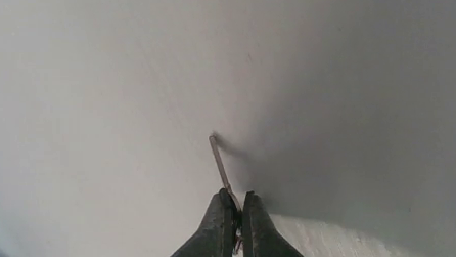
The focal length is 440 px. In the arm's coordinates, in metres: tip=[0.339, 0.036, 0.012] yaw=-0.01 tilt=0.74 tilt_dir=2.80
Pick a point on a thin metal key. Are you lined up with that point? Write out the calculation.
Thin metal key: at (220, 163)
Where the gripper would land if it went straight down: (251, 190)
Gap right in the picture ~ -0.012 m
Gap up in the picture ~ 0.007 m
Picture right, in the arm's axes = (cos(yaw), sin(yaw)) = (cos(-0.01), sin(-0.01)) = (1.000, -0.010)
Picture up, in the arm's axes = (-sin(yaw), cos(yaw)) = (0.010, 1.000)
Move = gap right * picture right + gap up * picture up = -0.012 * (1.000, -0.010) + 0.007 * (0.010, 1.000) = (-0.012, 0.007) m
Target = tip + move = (0.339, 0.036) + (-0.012, 0.007) = (0.327, 0.043) m
Distance to move = sqrt((-0.012)**2 + 0.007**2) = 0.014 m
Lined up (within 0.02 m)? 0.014 < 0.02, so yes
